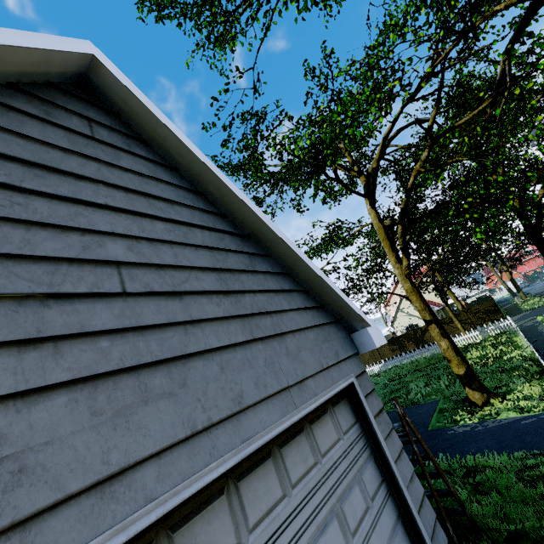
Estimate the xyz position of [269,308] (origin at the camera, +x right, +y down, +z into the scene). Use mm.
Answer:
(-23, 391, 2941)

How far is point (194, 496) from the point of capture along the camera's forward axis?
166 cm

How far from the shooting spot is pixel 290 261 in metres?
3.50

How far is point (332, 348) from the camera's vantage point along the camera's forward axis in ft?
11.3

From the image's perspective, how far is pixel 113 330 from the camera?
1.71 metres

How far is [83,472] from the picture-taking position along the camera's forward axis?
1.27 m

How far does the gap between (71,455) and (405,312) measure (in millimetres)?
41621

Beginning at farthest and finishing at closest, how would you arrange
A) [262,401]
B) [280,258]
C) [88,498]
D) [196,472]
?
[280,258] > [262,401] > [196,472] > [88,498]

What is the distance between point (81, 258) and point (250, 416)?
1.63 m

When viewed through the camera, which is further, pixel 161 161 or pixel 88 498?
pixel 161 161

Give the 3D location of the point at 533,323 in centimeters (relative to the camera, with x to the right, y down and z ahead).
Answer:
(1910, 376, 1988)

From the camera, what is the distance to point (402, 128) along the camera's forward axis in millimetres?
13133

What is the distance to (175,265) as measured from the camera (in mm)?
2311

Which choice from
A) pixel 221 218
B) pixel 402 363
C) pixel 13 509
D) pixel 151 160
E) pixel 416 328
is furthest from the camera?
pixel 416 328

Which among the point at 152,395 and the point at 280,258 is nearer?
the point at 152,395

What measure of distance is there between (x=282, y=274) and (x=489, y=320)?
116 ft

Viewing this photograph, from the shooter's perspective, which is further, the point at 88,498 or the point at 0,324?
the point at 0,324

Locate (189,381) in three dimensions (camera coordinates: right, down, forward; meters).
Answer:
(-0.57, 0.75, 1.88)

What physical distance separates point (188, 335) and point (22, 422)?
99 centimetres

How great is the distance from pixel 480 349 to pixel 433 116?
15.0m

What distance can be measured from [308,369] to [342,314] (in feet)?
4.31

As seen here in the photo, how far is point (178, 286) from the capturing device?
221 centimetres

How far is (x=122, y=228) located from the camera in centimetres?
211
